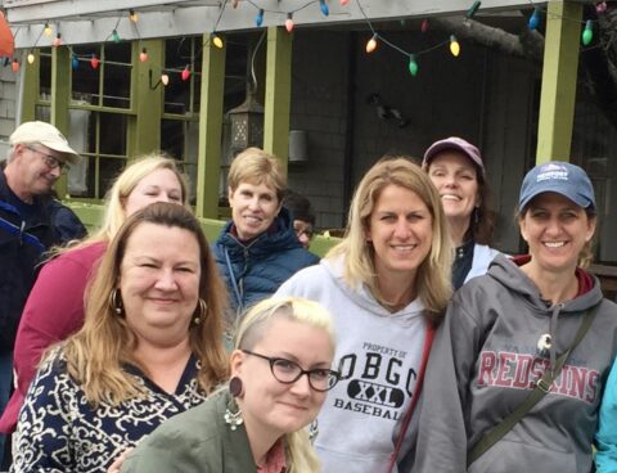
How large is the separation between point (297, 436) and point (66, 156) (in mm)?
3026

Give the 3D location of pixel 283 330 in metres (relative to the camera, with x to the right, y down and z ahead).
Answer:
(-0.05, 0.18, 2.42)

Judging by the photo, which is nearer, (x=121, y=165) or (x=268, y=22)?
(x=268, y=22)

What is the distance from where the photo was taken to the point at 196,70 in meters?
12.3

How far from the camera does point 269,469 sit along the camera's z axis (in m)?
2.52

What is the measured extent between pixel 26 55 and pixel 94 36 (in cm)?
116

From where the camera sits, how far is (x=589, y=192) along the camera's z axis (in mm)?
3355

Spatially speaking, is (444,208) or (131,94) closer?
(444,208)

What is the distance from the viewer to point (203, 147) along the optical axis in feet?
30.5

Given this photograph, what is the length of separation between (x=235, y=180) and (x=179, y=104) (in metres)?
8.06

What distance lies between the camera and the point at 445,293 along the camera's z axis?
11.4ft

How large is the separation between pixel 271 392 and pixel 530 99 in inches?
427

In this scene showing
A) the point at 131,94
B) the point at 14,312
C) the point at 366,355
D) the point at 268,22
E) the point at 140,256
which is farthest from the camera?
the point at 131,94

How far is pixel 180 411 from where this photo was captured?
2788 millimetres

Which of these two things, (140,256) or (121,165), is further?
(121,165)

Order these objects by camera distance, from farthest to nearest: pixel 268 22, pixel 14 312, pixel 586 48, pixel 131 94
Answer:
pixel 131 94 > pixel 268 22 > pixel 586 48 > pixel 14 312

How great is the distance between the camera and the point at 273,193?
4.43 m

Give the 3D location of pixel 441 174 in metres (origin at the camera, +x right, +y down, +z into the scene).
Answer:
(0.41, -0.19, 3.83)

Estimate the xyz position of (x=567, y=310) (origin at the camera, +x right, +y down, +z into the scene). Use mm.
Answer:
(701, 200, 3371)

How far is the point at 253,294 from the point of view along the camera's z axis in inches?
173

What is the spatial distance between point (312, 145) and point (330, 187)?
47 centimetres

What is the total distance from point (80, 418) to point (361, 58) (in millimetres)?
10326

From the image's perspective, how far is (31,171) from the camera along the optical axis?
17.5ft
